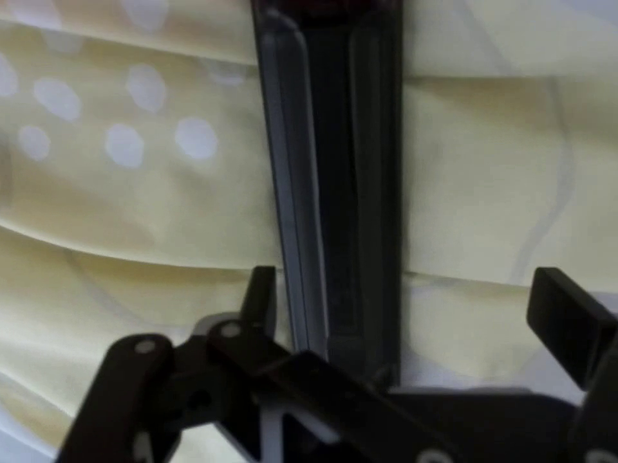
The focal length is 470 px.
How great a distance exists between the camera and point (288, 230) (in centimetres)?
17.4

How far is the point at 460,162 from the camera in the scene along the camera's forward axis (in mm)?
169

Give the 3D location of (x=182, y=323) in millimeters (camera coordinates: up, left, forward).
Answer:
(-39, 54, 202)

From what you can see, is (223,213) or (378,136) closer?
(378,136)

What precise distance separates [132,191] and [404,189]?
0.102 metres

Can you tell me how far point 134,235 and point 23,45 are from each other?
74 millimetres

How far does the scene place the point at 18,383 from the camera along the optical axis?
0.229 metres

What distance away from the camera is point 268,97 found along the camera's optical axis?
0.155 meters

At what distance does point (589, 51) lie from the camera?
0.148m

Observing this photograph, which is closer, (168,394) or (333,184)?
(168,394)

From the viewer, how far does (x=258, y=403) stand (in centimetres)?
9.7

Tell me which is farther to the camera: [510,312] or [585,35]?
[510,312]

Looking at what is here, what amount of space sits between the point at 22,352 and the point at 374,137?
178mm

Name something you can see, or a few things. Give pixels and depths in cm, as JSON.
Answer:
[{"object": "black remote controller", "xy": [342, 193], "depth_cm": 16.4}]

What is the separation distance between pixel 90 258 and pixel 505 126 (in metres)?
0.165

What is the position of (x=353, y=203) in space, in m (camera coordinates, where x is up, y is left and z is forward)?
(0.010, -0.016, 0.166)

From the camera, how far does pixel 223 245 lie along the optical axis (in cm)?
18.6

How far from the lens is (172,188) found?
178mm
